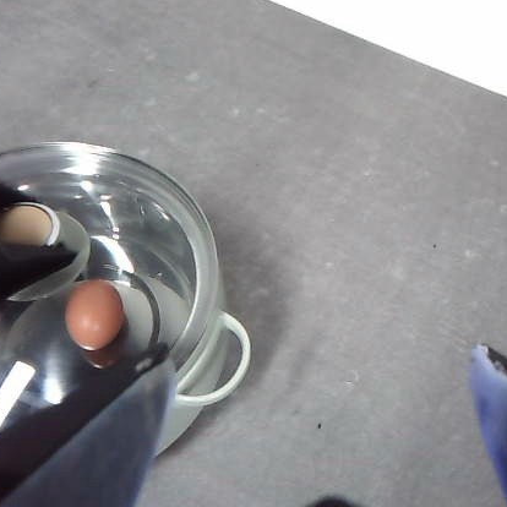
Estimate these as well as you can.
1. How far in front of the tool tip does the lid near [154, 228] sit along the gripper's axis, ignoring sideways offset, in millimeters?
326 mm
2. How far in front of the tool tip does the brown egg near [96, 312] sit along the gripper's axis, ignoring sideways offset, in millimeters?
268 mm
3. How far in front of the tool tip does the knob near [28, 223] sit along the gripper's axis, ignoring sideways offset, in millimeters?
213 mm
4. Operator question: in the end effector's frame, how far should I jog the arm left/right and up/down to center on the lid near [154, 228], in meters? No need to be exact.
Left: 0.14 m, down: 0.08 m
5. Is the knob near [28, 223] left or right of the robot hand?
Left
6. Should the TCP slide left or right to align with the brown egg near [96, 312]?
Left
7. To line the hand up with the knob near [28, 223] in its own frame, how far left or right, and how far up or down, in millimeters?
Left: 183 mm, down: 37 mm
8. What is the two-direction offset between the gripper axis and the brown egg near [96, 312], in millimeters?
Left: 176 mm, down: 128 mm
